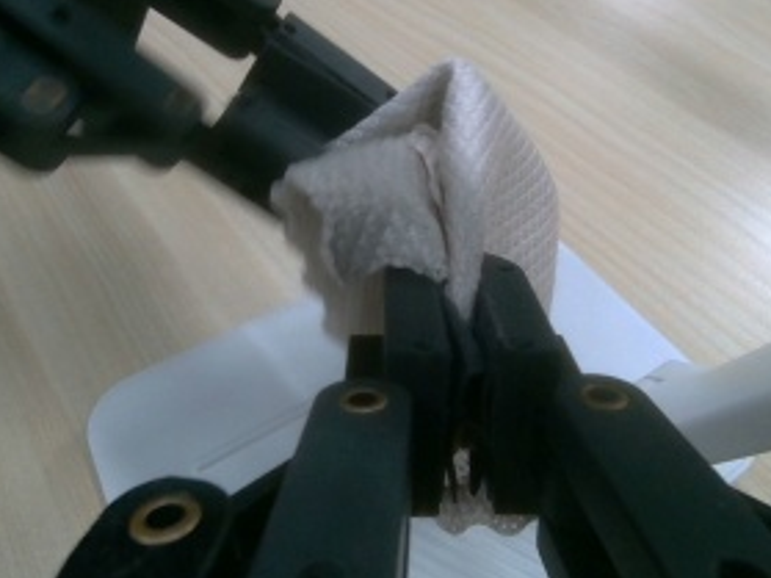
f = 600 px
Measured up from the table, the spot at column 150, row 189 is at 0.000 metres.
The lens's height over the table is 0.185 metres.
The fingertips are 0.092 metres off the table.
